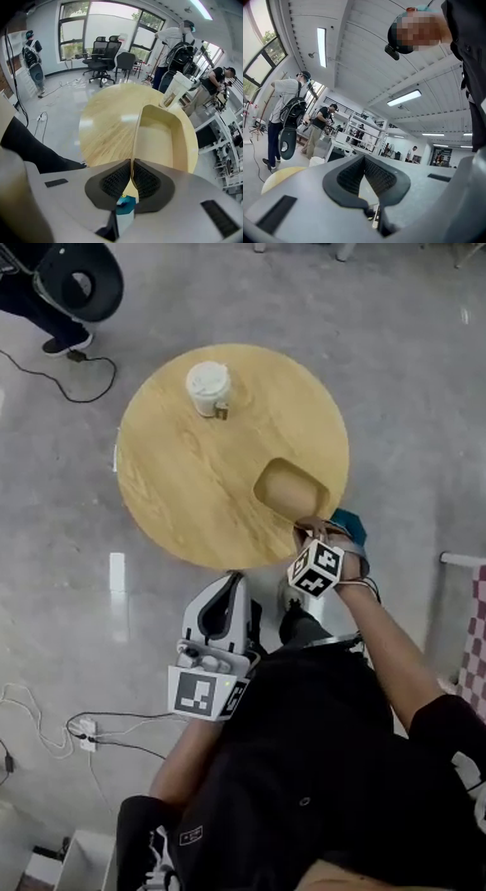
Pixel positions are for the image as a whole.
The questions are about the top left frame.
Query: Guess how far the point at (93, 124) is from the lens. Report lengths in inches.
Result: Somewhere near 9.8 inches.
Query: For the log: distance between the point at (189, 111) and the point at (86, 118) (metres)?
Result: approx 2.027 metres
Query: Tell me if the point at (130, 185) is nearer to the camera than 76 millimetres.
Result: no
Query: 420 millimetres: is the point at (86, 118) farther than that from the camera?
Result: no
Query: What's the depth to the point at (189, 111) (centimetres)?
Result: Estimated at 126.8 centimetres.
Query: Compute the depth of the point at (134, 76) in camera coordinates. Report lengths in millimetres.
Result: Close to 2420 millimetres.
